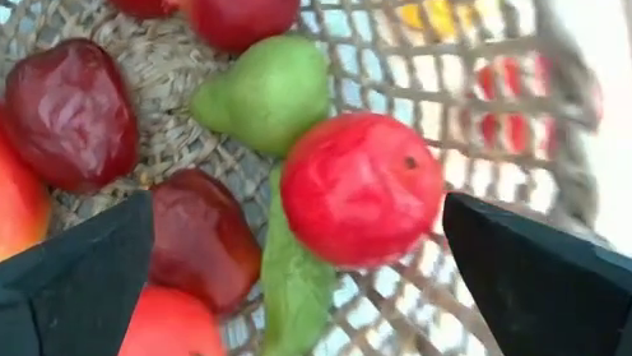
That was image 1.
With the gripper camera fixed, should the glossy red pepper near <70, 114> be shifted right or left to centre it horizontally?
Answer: Right.
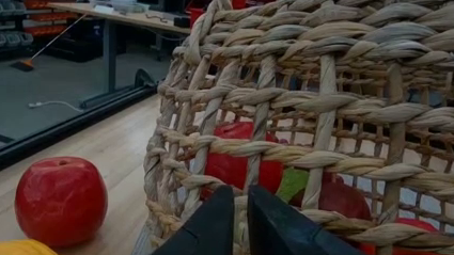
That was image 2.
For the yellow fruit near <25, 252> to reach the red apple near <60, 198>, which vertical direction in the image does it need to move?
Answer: Up.
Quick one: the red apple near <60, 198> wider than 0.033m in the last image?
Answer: Yes.
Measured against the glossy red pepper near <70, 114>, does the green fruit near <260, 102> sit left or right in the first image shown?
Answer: Right.
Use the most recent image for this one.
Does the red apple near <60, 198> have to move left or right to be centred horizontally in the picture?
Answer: Right.
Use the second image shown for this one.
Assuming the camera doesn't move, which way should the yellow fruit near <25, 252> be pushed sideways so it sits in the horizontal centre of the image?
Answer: Right.
